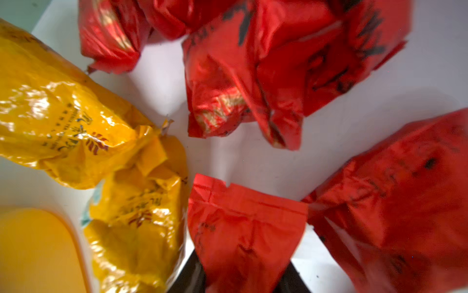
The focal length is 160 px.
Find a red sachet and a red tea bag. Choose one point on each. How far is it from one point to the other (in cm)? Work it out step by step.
Red sachet: at (268, 228), depth ~ 6.2 cm
Red tea bag: at (114, 26), depth ~ 7.4 cm
Difference across the image ~ 10.4 cm
Depth difference = 7.4 - 6.2 = 1.2 cm
Straight-line distance = sqrt(difference across the image**2 + depth difference**2) = sqrt(10.4**2 + 1.2**2) = 10.5 cm
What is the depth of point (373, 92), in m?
0.090
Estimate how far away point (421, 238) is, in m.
0.063
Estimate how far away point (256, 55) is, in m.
0.052
